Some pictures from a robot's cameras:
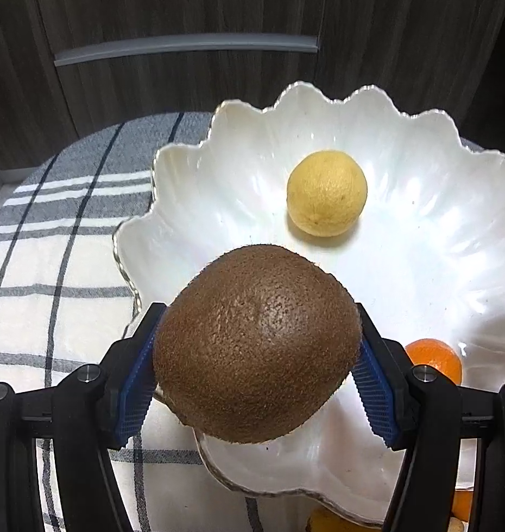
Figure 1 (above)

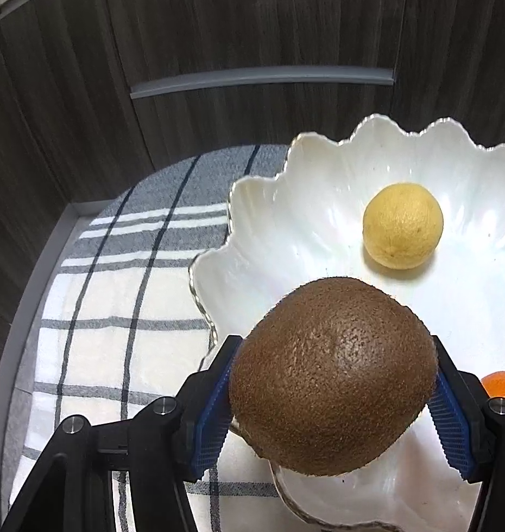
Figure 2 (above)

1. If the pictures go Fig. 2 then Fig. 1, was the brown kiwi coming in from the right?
yes
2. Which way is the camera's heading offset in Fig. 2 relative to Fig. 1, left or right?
left
